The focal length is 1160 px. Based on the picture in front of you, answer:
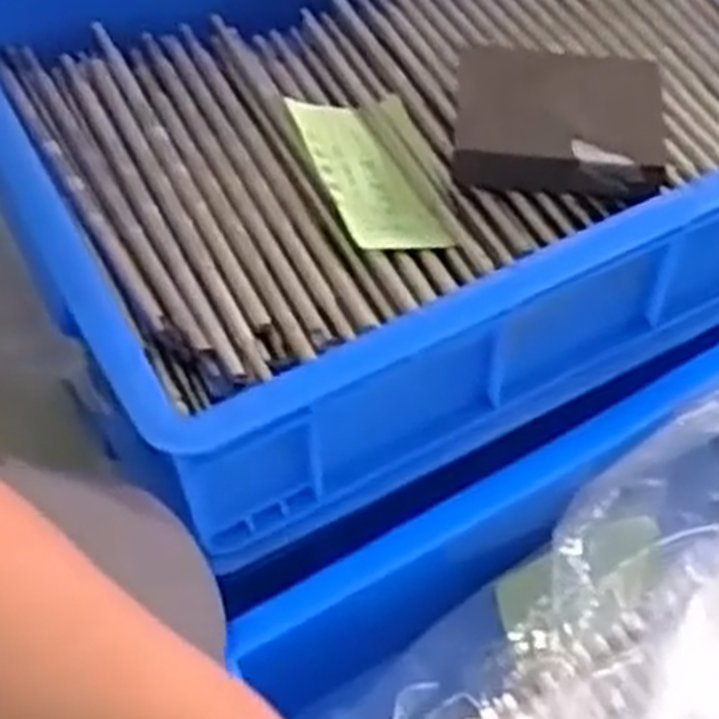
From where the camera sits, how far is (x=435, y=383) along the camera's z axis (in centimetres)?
52.1

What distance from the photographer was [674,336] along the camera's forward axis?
564mm

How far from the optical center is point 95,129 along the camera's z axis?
0.539 meters

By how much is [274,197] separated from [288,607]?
180 millimetres

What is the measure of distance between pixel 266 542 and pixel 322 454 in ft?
0.145

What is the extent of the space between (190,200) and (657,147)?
0.214 metres

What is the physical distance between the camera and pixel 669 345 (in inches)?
22.16

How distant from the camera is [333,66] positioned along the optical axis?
1.877ft

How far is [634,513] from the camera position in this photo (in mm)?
564

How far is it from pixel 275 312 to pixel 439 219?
0.088 meters

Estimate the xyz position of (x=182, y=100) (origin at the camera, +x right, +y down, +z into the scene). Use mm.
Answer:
(-83, -123, 549)

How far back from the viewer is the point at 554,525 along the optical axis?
54.2 centimetres

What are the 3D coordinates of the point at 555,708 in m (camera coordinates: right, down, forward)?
(0.080, 0.140, 0.470)

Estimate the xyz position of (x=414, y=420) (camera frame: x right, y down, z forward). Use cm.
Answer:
(2.5, 2.7, 52.2)

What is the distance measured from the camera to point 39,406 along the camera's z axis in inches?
23.09

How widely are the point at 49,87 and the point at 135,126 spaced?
2.13 inches

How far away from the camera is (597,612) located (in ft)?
1.650

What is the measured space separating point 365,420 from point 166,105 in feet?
0.579
